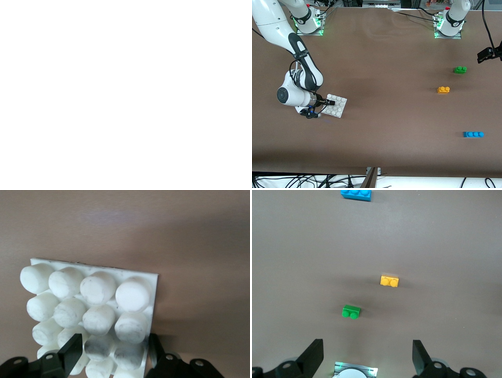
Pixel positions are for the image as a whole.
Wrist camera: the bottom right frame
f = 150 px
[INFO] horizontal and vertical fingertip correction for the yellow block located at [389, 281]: Right by 0.049 meters; up by 0.044 meters.
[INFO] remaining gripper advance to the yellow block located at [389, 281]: 0.388 meters.
